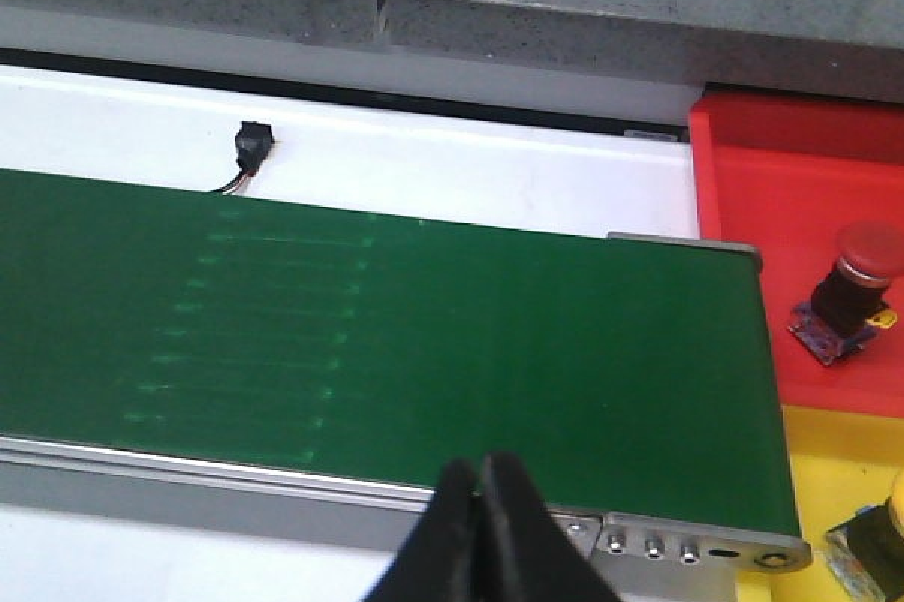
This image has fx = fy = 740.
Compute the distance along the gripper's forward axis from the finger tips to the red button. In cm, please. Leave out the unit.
25.8
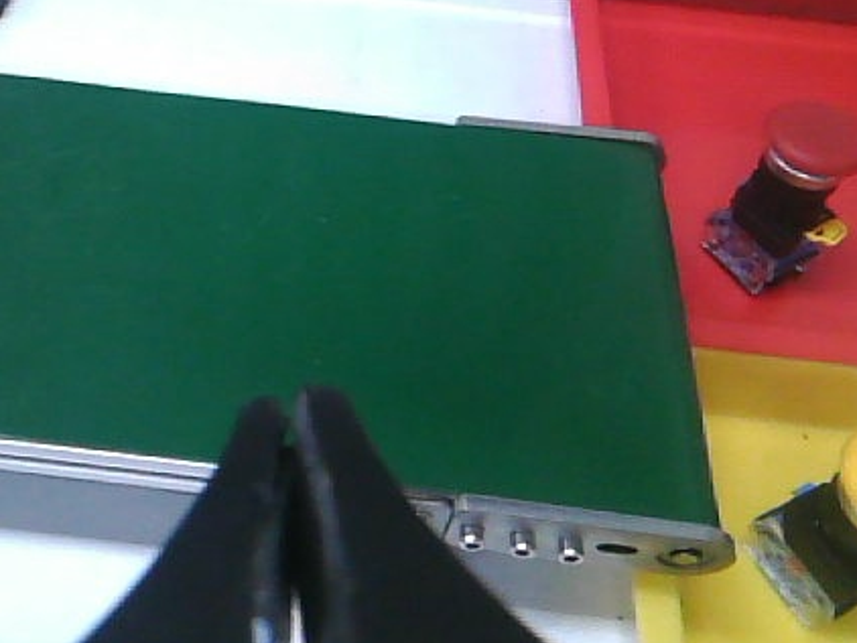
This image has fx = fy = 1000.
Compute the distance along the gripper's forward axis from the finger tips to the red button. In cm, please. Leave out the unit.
26.0
